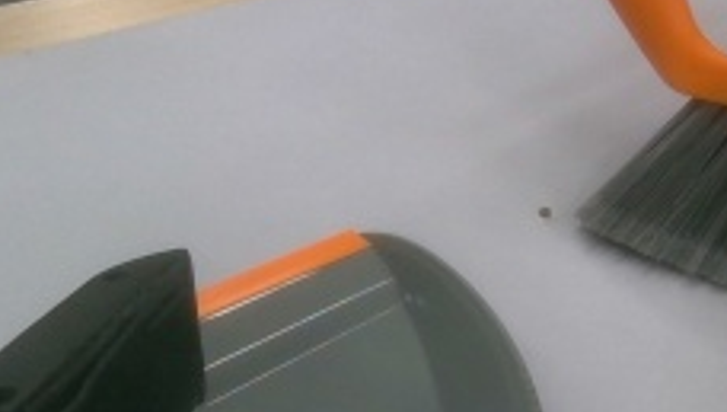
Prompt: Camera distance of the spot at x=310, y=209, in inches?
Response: roughly 10.5 inches

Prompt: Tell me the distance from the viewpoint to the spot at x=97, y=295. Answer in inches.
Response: roughly 3.3 inches

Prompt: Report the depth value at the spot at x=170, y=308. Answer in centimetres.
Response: roughly 8.8 centimetres

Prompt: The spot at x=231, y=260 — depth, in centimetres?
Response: roughly 24.8 centimetres

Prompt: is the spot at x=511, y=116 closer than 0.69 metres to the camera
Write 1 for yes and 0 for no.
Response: 1

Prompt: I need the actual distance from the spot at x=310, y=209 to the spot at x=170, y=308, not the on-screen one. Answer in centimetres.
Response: roughly 18.1 centimetres

